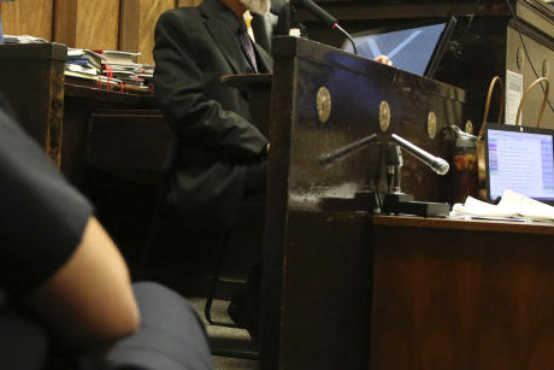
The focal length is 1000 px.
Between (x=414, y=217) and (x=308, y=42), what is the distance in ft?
1.81

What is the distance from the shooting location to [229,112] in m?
2.77

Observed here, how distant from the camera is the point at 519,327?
2.21 meters

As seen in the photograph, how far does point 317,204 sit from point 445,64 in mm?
1297

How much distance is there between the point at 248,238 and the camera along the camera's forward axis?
3.25 m

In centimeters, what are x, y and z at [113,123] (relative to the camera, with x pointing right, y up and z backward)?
(-53, 20, -322)

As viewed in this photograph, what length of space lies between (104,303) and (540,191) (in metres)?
2.51

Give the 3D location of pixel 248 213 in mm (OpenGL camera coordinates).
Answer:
(-84, -85, -2961)

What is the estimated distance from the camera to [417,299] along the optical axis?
230cm

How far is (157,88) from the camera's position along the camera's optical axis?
2.79 m

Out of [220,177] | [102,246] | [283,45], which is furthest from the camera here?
[220,177]

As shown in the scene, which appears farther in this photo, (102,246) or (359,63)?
(359,63)

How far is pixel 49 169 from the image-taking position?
2.64ft

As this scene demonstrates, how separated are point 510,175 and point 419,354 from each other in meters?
0.87

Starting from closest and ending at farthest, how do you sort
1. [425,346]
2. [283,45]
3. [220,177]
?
[283,45], [425,346], [220,177]

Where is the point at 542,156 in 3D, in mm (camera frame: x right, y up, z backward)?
(836, 92, -3183)

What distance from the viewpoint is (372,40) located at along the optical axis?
128 inches

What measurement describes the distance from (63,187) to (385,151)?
1.68 m

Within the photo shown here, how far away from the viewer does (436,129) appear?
9.22ft

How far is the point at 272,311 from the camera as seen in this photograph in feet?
6.44

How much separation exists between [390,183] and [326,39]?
3.49 ft

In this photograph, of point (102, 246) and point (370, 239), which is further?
point (370, 239)
